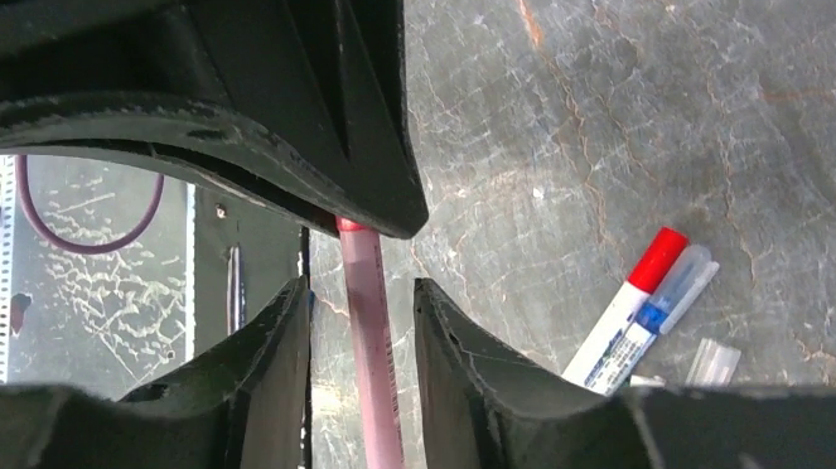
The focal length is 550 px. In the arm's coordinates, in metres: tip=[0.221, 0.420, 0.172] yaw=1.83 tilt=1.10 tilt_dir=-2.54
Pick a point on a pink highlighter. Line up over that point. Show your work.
Pink highlighter: pixel (361, 245)
Going straight down, the gripper lands at: (364, 288)
Gap right in the picture ≈ 0.002 m
Gap up in the picture ≈ 0.012 m
Picture right, in the arm's axes = (cos(yaw), sin(yaw)) = (cos(1.83), sin(1.83)) = (-0.256, 0.967)
Picture up, in the arm's axes = (-sin(yaw), cos(yaw)) = (-0.967, -0.256)
Move = gap right × picture right + gap up × picture up = 0.002 × (-0.256, 0.967) + 0.012 × (-0.967, -0.256) = (-0.012, -0.001) m
New position = tip + move = (0.221, 0.420) + (-0.012, -0.001) = (0.209, 0.419) m
Distance to move = √((-0.012)² + (-0.001)²) = 0.012 m
Lined up to begin with (within 0.02 m)? 0.012 < 0.02, so yes
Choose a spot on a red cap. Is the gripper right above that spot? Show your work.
Red cap: pixel (670, 243)
Going straight down, the gripper lands at: (364, 288)
Gap right in the picture ≈ 0.064 m
Gap up in the picture ≈ 0.020 m
Picture right, in the arm's axes = (cos(yaw), sin(yaw)) = (cos(1.83), sin(1.83)) = (-0.256, 0.967)
Picture up, in the arm's axes = (-sin(yaw), cos(yaw)) = (-0.967, -0.256)
Move = gap right × picture right + gap up × picture up = 0.064 × (-0.256, 0.967) + 0.020 × (-0.967, -0.256) = (-0.036, 0.057) m
New position = tip + move = (0.221, 0.420) + (-0.036, 0.057) = (0.185, 0.477) m
Distance to move = √((-0.036)² + 0.057²) = 0.067 m
Lined up (within 0.02 m)? 0.067 ≥ 0.02, so no
